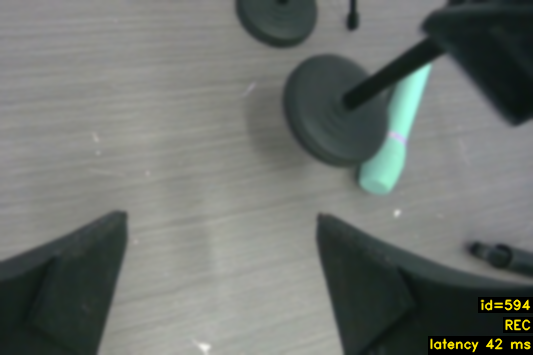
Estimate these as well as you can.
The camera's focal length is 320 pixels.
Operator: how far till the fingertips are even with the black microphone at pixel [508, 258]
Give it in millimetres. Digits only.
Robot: 92
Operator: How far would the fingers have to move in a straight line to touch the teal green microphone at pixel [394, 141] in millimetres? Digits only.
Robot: 305
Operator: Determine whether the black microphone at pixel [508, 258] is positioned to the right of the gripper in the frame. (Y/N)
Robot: Y
